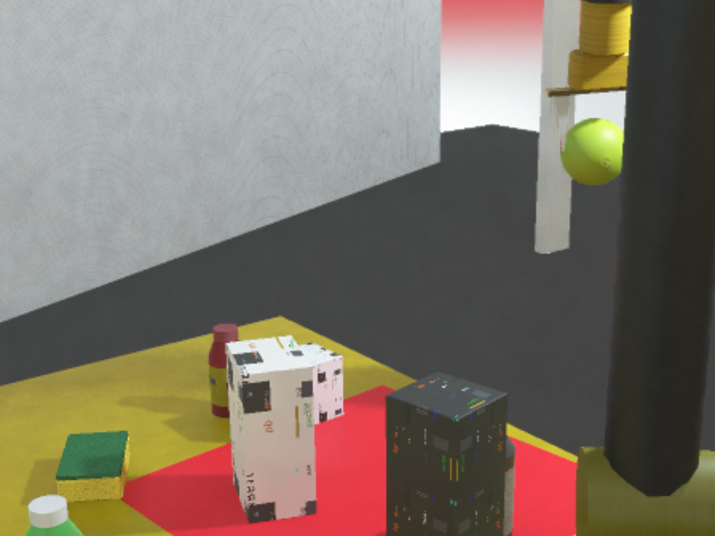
Prompt: Quick one: depth of the box at pixel <272, 428>?
Response: approx. 41.2 inches

Prompt: Quick one: depth of point <612, 2>?
Response: approx. 42.7 inches

Prompt: Quick one: depth of point <51, 530>?
Response: approx. 33.9 inches

Prompt: Quick one: depth of the sponge at pixel <93, 466>?
Response: approx. 44.2 inches

